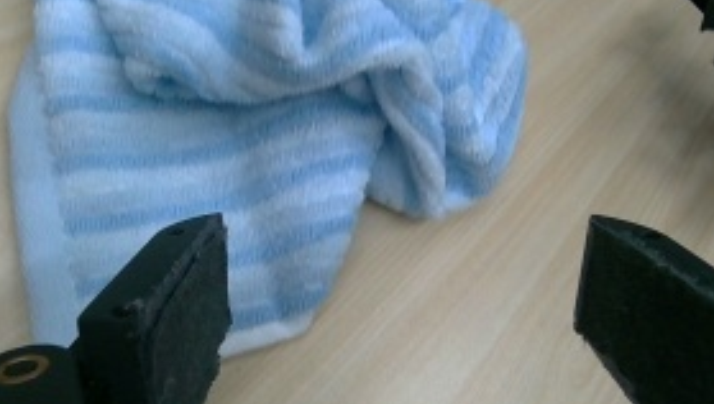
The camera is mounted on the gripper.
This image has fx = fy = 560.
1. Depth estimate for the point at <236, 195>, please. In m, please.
0.178
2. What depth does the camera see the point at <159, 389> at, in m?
0.070
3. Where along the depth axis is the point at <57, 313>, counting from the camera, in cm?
14.6
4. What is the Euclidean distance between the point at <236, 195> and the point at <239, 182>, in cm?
0.4
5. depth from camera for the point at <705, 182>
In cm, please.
30.5
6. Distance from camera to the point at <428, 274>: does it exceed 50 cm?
no
